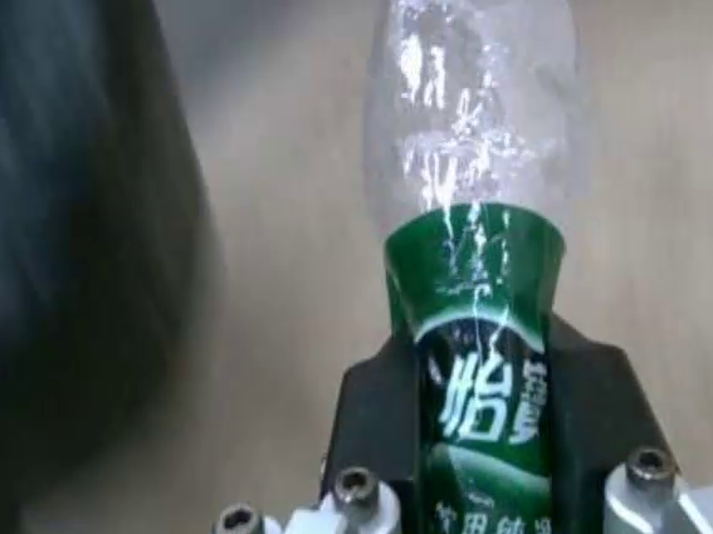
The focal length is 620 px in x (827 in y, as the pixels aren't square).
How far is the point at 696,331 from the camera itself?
484mm

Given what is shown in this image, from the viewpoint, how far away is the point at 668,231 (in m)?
0.557

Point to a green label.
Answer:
(475, 339)

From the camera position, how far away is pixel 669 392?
460 mm

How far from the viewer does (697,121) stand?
520mm

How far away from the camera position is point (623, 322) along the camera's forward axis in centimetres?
51.3
